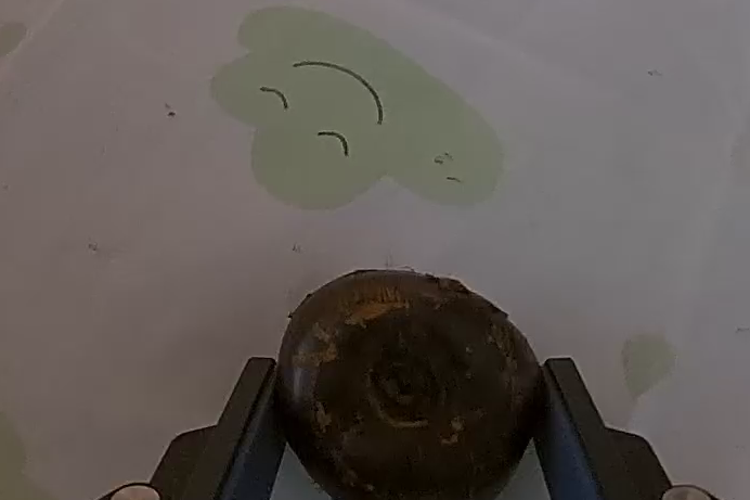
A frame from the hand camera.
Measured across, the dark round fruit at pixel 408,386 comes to 0.044 m.
